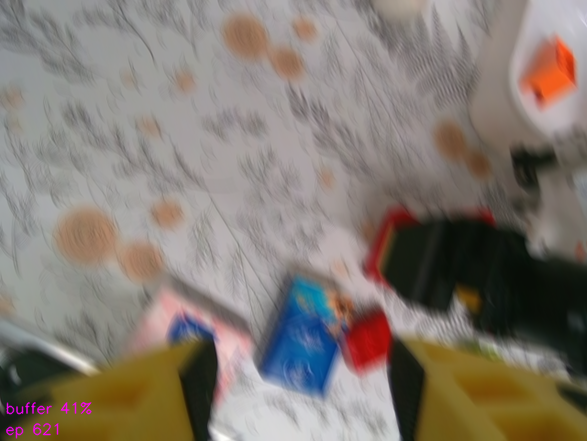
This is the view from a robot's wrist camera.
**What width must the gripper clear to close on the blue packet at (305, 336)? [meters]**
The estimated width of the blue packet at (305, 336) is 0.055 meters.

